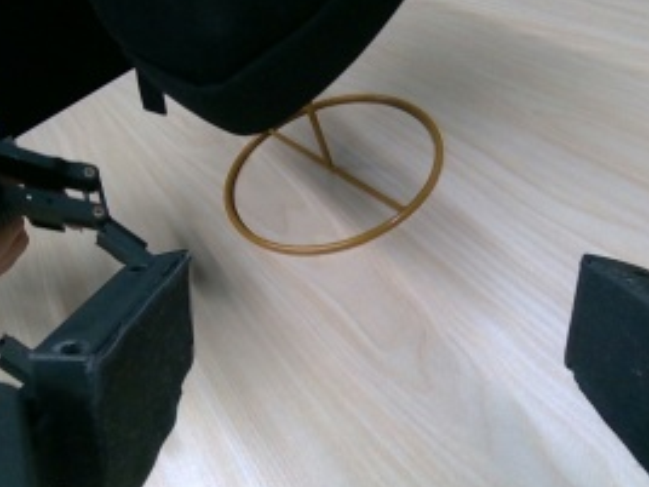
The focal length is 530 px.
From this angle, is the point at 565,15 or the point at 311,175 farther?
the point at 565,15

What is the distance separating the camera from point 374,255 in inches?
12.38

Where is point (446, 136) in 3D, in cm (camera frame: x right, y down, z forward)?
(8.4, -7.3, 36.0)

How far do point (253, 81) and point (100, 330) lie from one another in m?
0.160

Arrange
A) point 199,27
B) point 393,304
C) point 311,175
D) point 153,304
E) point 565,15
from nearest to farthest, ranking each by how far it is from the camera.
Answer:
point 153,304 < point 199,27 < point 393,304 < point 311,175 < point 565,15

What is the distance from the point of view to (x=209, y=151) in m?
0.433

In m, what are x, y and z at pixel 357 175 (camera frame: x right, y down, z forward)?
(0.023, -0.047, 0.362)

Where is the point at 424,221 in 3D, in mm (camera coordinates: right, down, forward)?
(61, -13, 319)

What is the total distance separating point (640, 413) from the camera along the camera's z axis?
79 millimetres

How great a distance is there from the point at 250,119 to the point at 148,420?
16.6 centimetres

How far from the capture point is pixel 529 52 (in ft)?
1.295

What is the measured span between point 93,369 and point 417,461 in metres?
0.202

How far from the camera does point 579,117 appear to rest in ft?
1.104

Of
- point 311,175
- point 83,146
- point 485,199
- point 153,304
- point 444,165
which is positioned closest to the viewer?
point 153,304

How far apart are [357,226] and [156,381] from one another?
25.9cm

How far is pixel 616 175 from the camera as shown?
0.300 m

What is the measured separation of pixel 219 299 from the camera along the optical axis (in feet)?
1.078

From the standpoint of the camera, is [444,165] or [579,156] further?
[444,165]

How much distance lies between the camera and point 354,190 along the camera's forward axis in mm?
353

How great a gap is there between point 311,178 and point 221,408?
170mm

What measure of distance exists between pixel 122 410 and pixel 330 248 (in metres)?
0.257

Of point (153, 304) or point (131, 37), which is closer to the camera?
point (153, 304)

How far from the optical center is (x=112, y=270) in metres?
0.374
